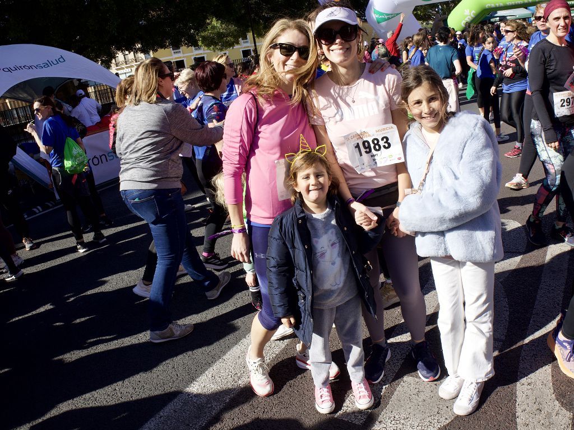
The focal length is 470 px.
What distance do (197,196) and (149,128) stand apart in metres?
4.62

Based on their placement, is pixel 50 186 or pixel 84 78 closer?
pixel 50 186

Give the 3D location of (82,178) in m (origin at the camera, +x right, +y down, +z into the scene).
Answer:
(-2.58, -0.46, 5.91)

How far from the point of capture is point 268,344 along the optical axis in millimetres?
3375

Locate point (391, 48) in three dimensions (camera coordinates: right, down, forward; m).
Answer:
(2.50, -3.97, 11.23)

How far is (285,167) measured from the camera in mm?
2457

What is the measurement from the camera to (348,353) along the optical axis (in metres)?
2.66

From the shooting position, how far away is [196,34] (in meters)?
22.2

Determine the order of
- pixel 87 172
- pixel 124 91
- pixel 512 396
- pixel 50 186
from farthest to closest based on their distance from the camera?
pixel 50 186 > pixel 87 172 > pixel 124 91 > pixel 512 396

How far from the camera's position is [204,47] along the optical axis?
41250 mm

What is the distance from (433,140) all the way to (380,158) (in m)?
0.27

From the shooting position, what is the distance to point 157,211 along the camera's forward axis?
3225 millimetres

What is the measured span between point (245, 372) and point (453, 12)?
76.1 ft

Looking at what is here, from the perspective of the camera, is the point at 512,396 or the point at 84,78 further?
the point at 84,78

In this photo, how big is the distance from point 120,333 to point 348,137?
2.58 m

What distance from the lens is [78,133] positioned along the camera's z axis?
5.94m

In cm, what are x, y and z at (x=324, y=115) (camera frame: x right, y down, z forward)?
(20, -53, 248)

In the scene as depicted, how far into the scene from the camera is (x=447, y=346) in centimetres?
251

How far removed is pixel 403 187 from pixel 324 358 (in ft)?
3.39

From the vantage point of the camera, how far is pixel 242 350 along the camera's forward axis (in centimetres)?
336

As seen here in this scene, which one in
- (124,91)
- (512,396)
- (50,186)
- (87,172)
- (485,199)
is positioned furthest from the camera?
(50,186)

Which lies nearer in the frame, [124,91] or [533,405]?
[533,405]

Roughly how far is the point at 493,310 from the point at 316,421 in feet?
3.67
